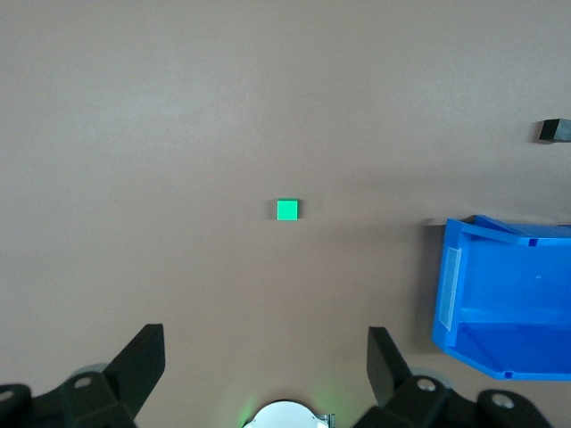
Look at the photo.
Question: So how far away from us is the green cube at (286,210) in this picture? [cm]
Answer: 62.3 cm

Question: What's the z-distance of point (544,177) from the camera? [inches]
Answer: 24.9 in

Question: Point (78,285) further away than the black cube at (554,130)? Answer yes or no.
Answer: yes

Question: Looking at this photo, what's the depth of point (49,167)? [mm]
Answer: 639 mm

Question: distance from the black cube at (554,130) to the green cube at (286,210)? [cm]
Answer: 48.2 cm

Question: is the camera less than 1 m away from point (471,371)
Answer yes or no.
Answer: yes

